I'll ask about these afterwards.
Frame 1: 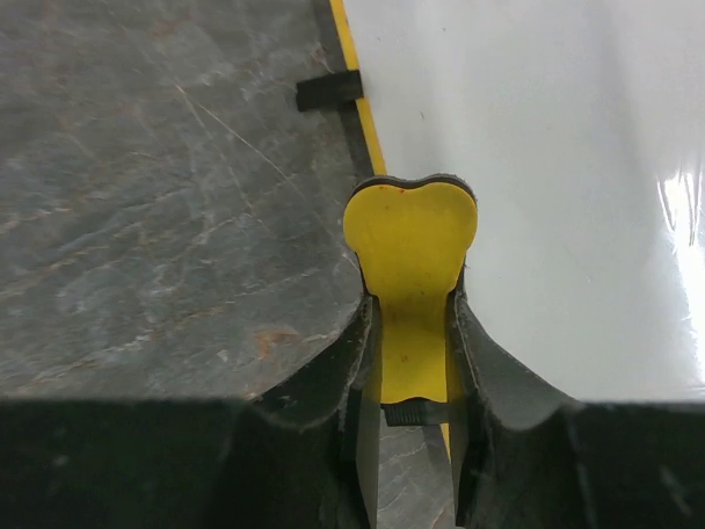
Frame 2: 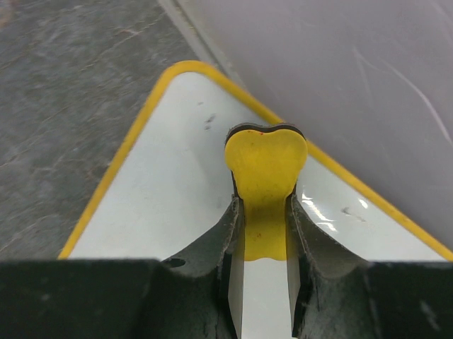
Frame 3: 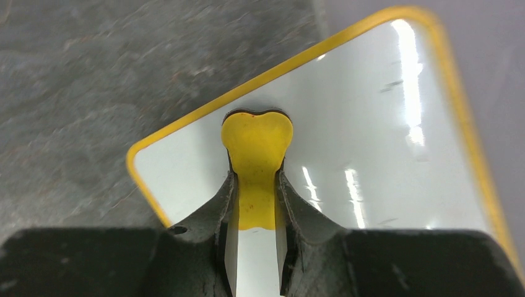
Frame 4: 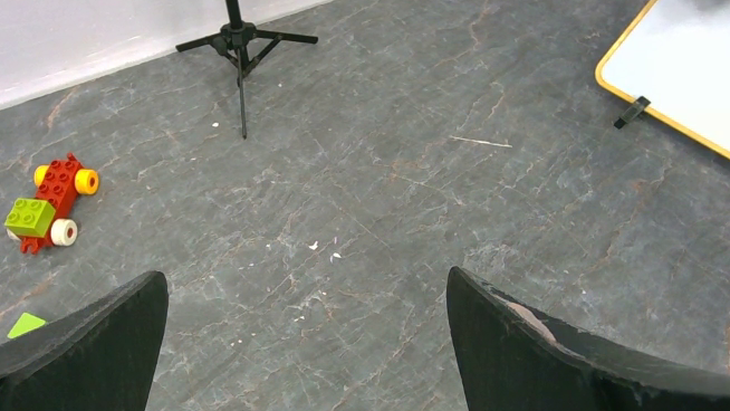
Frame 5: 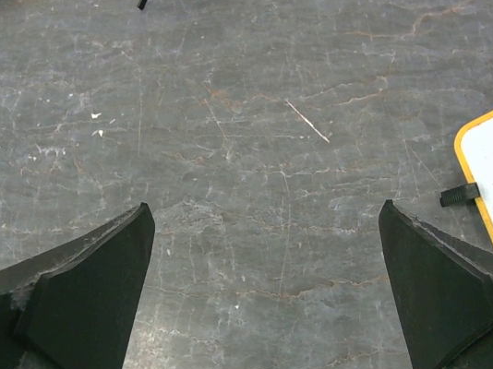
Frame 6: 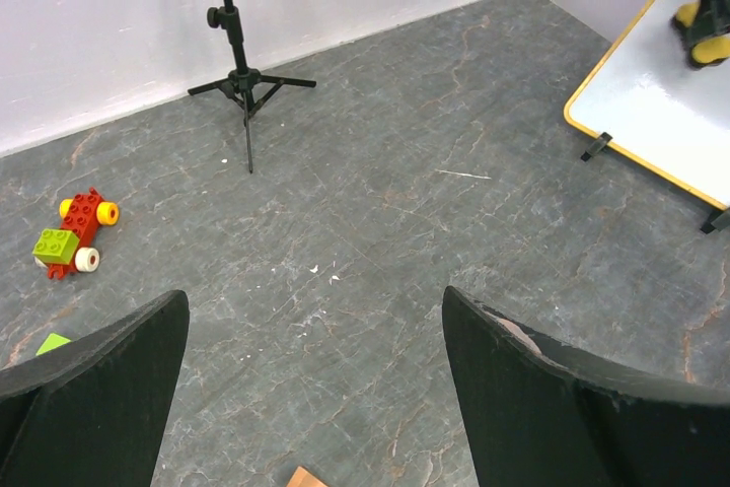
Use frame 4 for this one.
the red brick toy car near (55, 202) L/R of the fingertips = left
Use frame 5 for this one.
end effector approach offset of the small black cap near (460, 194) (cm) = 12
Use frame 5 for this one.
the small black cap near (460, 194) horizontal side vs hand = right
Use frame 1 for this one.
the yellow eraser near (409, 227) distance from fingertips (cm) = 3
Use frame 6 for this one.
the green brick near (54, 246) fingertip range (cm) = 42
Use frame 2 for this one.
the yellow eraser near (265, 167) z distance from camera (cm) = 14
